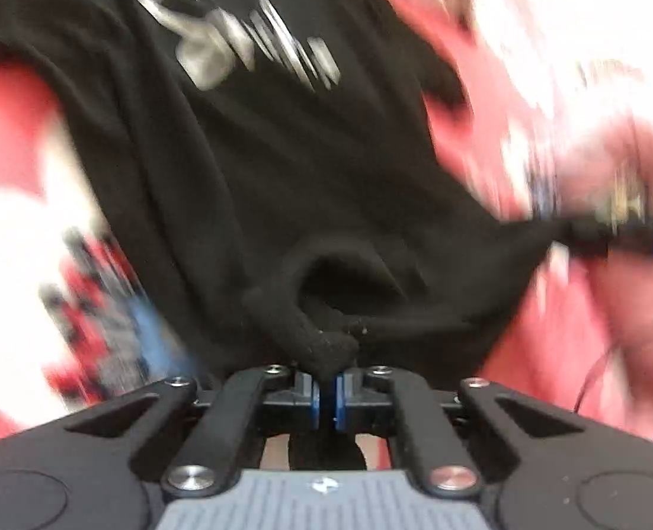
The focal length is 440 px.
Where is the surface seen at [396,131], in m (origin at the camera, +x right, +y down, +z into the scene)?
(0.057, -0.108, 0.346)

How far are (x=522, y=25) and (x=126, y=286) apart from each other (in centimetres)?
120.5

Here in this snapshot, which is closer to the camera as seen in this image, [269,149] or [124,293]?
[124,293]

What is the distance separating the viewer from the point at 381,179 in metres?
0.309

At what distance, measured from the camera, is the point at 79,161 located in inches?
7.60

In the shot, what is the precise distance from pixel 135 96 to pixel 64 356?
0.138 metres

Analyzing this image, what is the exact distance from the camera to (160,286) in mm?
198

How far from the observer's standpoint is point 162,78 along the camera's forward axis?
0.724ft

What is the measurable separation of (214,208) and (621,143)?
57.0cm

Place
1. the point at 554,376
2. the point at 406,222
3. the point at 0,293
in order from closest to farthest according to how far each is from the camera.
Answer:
the point at 0,293 < the point at 406,222 < the point at 554,376

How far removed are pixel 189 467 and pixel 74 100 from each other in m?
0.201

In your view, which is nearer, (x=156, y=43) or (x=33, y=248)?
(x=33, y=248)

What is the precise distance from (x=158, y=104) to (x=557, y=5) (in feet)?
5.461

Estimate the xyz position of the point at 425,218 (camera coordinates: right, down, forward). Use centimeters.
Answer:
(7.3, -3.4, 32.1)

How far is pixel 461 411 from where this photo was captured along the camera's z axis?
0.090m

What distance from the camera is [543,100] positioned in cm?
78.8

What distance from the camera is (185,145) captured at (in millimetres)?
222

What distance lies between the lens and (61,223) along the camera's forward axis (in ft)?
0.588

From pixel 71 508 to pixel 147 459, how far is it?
1.9 cm

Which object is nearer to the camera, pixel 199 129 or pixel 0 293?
pixel 0 293

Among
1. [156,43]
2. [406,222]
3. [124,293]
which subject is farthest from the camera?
[406,222]

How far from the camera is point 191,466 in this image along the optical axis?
0.062 meters

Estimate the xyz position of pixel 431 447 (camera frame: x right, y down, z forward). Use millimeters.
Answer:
(17, 30, 68)
